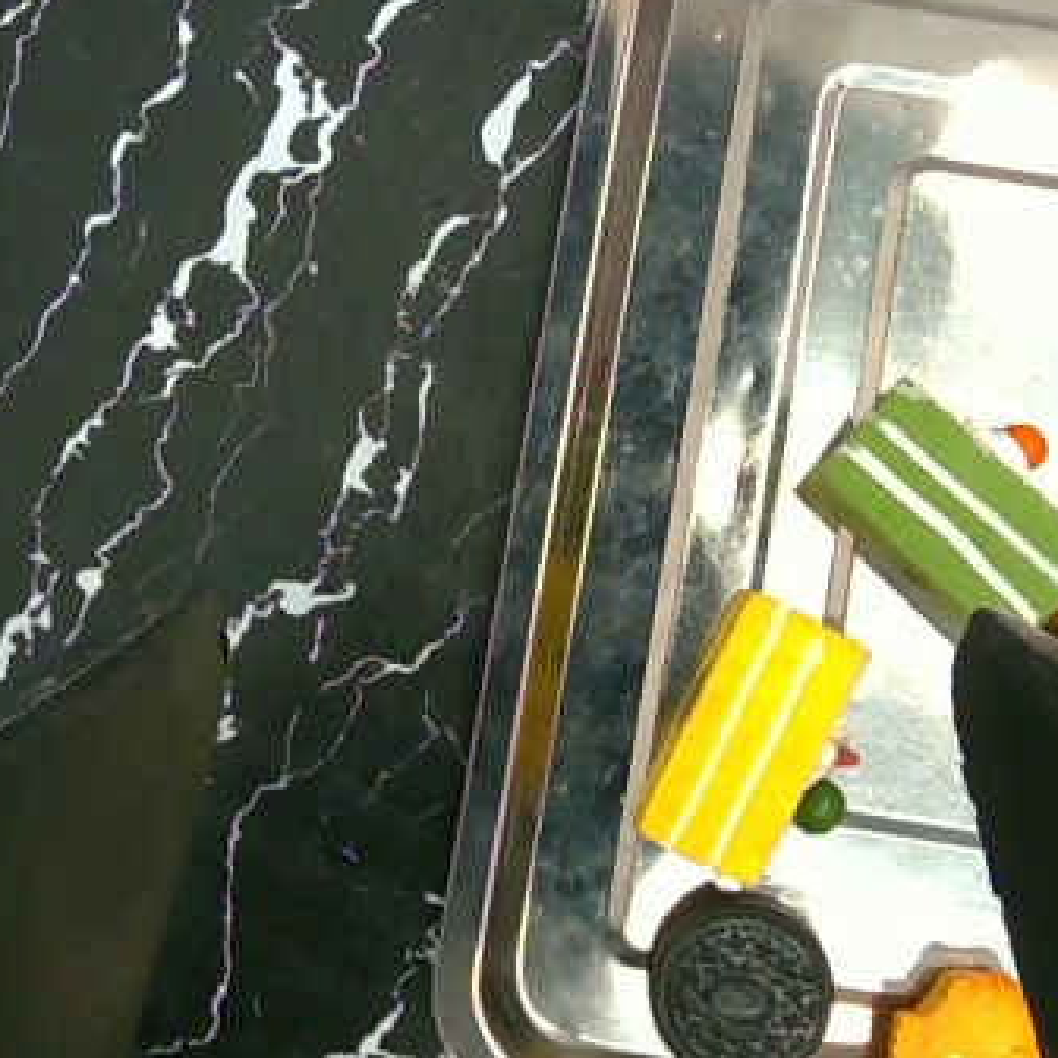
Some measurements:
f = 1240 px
[request] Suppose the image is mirrored across its horizontal midline. Is the yellow block @ (779, 681) then left or right of centre?
A. left
B. right
[reply] B
[request] To slip past the yellow block @ (779, 681) without contact, should the gripper travel along the left or right part of the frame?
A. left
B. right
[reply] A
[request] Which way should the gripper drift, right or left, to steer clear of the silver tray @ (905, 77)?
A. right
B. left
[reply] B
